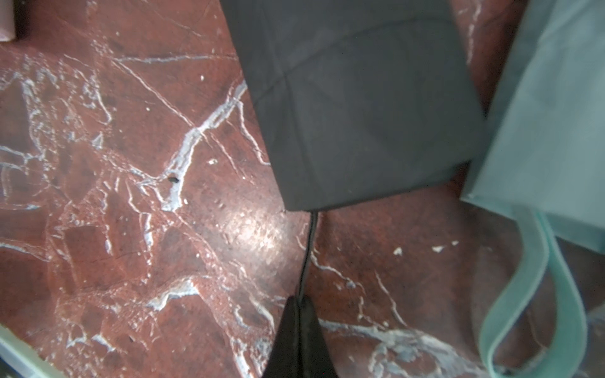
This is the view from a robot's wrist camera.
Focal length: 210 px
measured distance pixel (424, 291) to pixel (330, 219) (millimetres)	48
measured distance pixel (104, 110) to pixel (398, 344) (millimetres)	176
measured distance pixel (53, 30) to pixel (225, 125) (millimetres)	108
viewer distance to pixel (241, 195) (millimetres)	100
